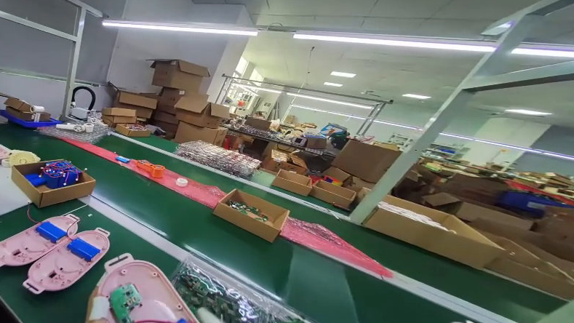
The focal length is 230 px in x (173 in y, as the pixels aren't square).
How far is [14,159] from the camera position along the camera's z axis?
47.9cm

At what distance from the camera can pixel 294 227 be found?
3.366 ft

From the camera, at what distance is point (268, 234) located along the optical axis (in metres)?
0.830

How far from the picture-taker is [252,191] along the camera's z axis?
4.890ft

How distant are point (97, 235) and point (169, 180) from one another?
1.555 feet

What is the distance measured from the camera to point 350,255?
0.993 meters

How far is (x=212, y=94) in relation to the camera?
11.943ft

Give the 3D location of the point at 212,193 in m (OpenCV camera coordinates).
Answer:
(-0.283, 0.184, 0.980)

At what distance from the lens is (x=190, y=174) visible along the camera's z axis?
1511 mm

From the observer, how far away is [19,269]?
29.9 cm

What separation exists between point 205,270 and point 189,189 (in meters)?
0.463

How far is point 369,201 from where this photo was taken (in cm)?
137.8

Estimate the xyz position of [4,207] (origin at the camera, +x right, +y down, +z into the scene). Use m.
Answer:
(-0.669, 0.184, 0.358)

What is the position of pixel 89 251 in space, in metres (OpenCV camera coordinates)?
(-0.399, 0.279, 0.408)
